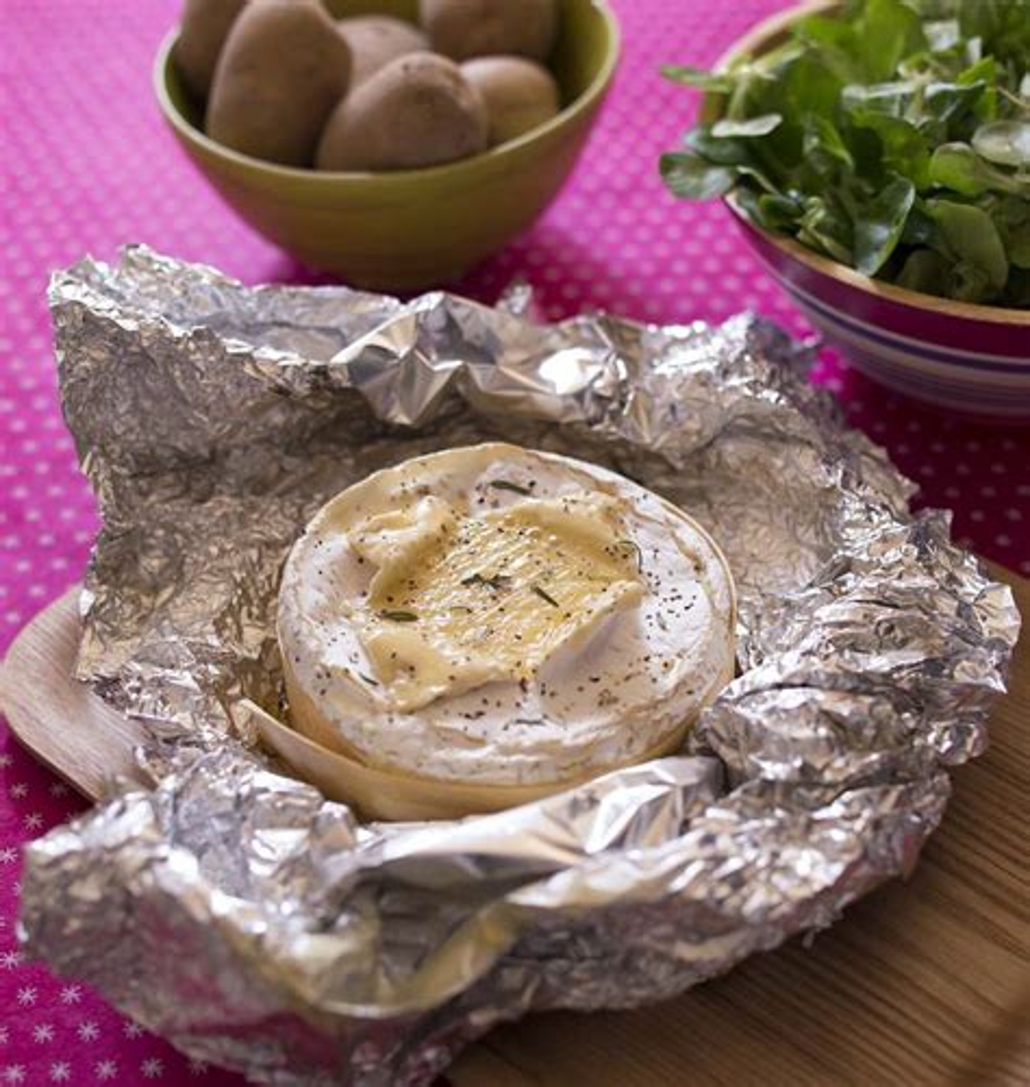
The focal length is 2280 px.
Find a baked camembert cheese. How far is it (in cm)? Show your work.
Position in the image: (500, 622)
Edge pixels: (279, 622), (731, 618)
Apparent size = √((731 − 279)² + (622 − 618)²) = 452 px
Physical size ≈ 11.6 cm
Depth = focal length × physical size ÷ apparent size = 2280 × 11.6 ÷ 452 = 58.5 cm
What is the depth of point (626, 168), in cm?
82.8
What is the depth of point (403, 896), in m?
0.53
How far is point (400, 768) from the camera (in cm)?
56.3
